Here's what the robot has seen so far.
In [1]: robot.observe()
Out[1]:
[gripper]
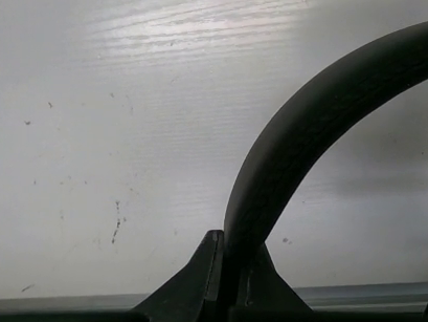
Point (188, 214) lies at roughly 330 mm from the camera.
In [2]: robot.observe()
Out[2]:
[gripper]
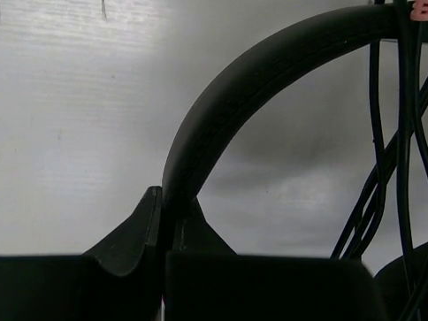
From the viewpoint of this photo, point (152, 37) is 213 mm away.
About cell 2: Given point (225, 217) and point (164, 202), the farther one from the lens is point (225, 217).
